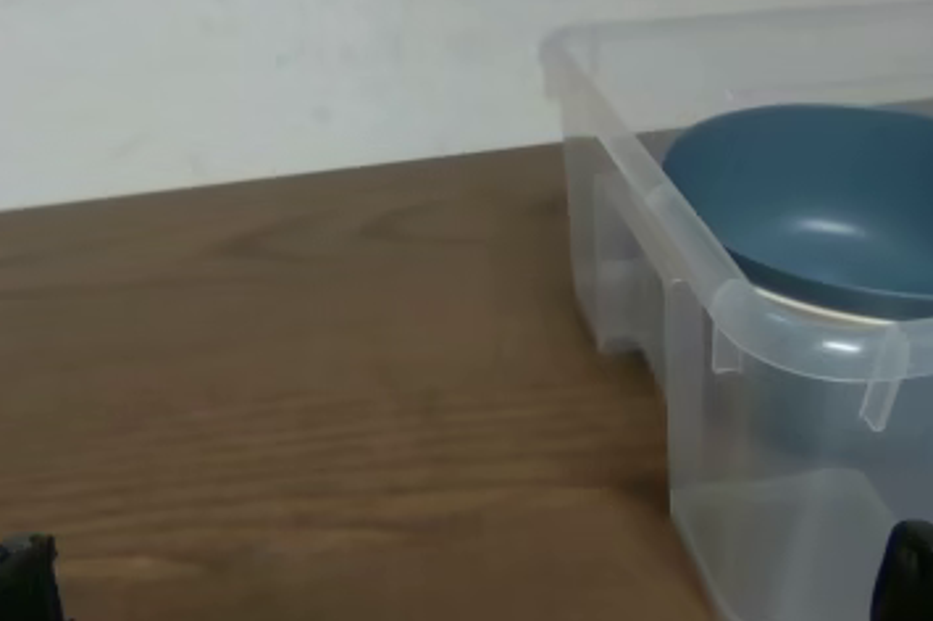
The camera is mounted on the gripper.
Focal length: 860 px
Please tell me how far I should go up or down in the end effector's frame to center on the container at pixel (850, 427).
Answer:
5.0 cm down
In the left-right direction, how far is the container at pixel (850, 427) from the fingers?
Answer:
9.6 cm right
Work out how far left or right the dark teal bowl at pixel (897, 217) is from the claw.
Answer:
20.9 cm right
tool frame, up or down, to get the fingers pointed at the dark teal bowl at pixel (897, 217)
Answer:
down
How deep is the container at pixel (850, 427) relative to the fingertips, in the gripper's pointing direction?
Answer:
about 9.5 cm
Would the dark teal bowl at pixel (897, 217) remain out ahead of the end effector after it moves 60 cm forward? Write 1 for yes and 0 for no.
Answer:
0
